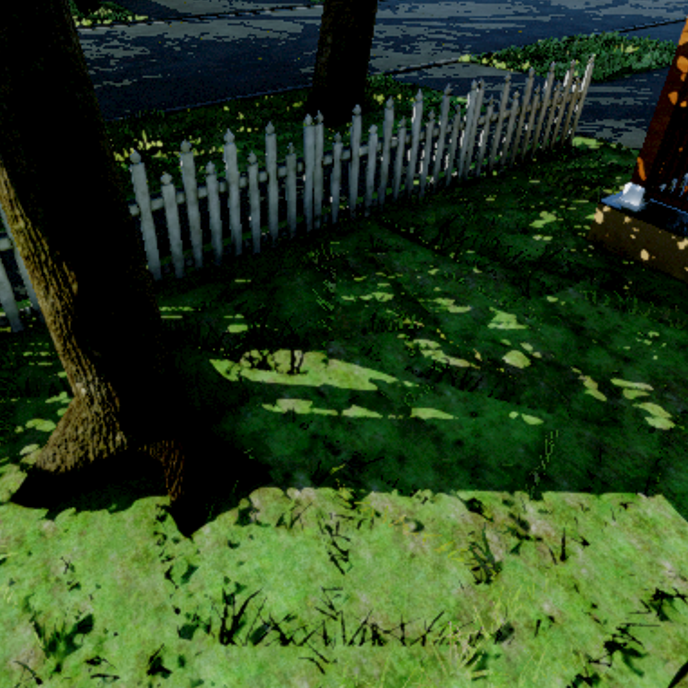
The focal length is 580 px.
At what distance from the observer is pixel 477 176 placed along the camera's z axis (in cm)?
644

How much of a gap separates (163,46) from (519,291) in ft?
34.8

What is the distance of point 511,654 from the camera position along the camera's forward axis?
2488 mm

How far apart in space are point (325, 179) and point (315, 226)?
4.21 ft

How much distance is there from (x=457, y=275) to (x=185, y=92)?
6.71m

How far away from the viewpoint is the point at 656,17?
52.9 feet

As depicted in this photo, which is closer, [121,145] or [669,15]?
[121,145]

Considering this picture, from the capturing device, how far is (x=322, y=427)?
3414 millimetres

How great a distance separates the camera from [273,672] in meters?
2.38

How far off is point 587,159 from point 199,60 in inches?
303

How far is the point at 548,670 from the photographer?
2448mm

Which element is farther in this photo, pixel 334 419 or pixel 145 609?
pixel 334 419

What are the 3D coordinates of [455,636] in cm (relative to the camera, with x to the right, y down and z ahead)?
(46, 121, 253)

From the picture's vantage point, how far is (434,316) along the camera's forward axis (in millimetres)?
4309

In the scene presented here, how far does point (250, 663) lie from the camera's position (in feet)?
7.89

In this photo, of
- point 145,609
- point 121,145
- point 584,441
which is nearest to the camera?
point 145,609

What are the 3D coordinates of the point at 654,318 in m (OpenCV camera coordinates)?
(2.29, -0.20, 4.38)

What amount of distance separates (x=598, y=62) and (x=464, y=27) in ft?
15.2

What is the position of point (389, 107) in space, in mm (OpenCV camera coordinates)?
(401, -2153, 5117)

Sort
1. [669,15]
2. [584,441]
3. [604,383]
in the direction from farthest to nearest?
[669,15], [604,383], [584,441]

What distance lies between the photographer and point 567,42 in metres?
13.2

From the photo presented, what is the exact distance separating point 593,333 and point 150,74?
30.0 ft

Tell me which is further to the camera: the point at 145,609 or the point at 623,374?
the point at 623,374
